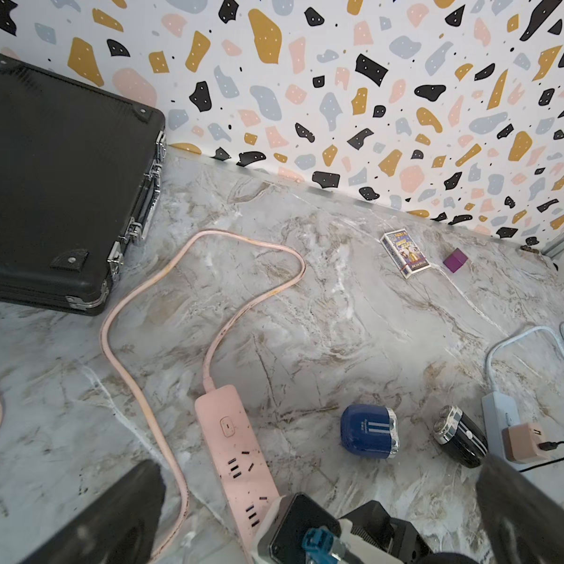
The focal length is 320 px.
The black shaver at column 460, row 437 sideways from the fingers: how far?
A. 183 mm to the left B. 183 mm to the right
B. 183 mm to the right
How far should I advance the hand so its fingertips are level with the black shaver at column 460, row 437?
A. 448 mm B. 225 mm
B. 225 mm
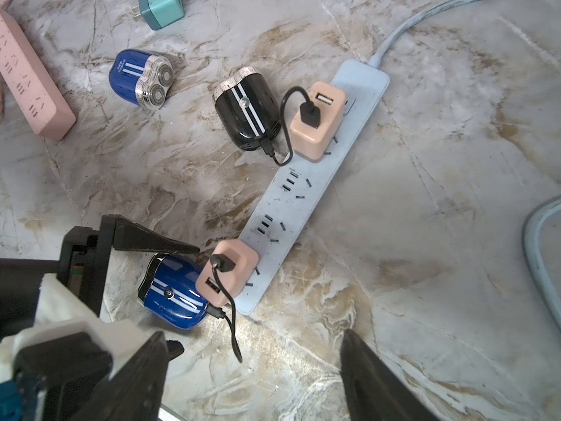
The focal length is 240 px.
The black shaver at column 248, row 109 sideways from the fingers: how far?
8 mm to the left
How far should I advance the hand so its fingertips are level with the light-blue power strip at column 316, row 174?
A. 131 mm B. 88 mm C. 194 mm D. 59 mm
A. 131 mm
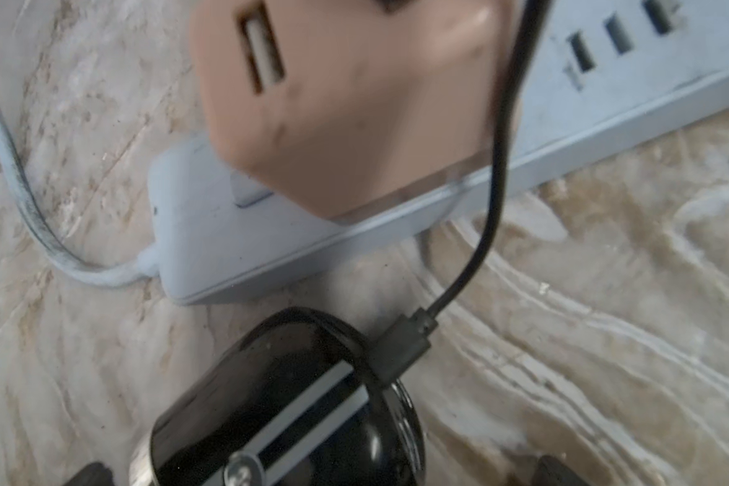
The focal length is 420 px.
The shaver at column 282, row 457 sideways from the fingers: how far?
8 mm to the left
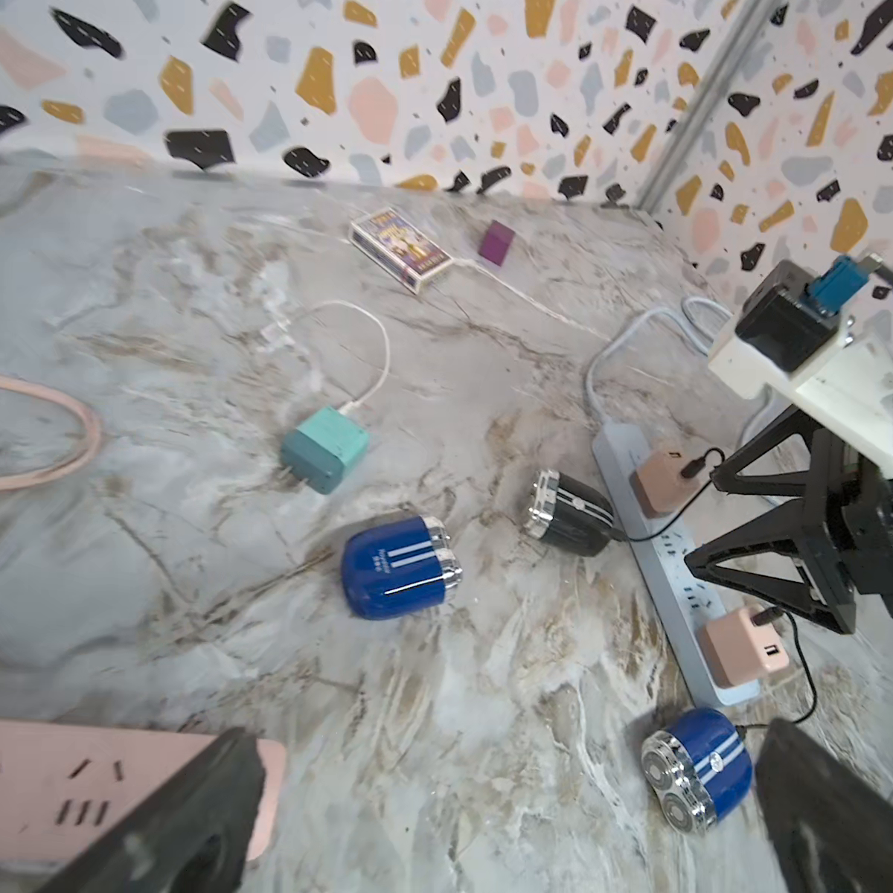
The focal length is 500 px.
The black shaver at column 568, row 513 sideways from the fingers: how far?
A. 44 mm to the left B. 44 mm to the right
B. 44 mm to the right
